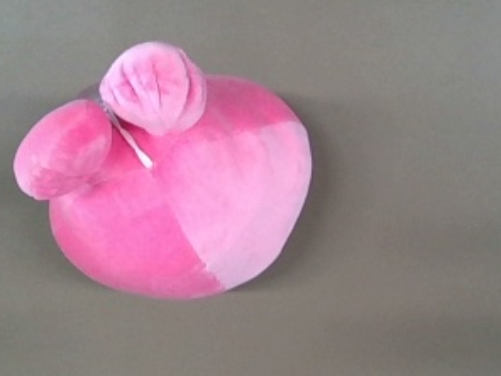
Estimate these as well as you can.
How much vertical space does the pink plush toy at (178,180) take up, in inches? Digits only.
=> 7.5
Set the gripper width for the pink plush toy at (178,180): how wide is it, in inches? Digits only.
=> 6.9
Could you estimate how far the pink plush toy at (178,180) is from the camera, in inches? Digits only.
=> 14.9
